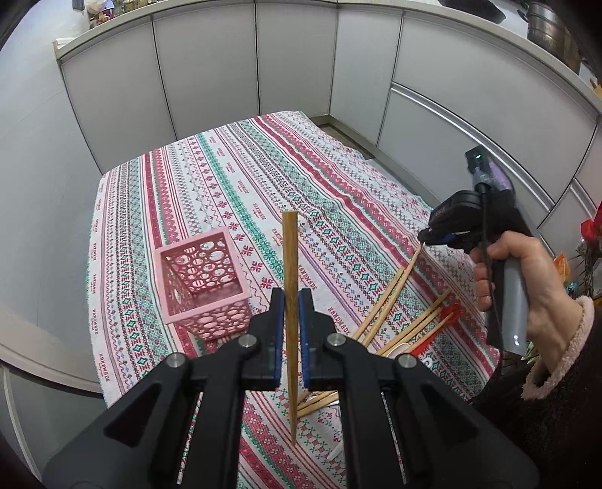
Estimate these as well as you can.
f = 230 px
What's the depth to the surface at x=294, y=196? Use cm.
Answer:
39.0
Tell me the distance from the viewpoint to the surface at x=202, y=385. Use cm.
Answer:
6.2
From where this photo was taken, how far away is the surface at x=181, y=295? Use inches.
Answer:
8.5
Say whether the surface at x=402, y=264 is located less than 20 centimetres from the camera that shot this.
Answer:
no
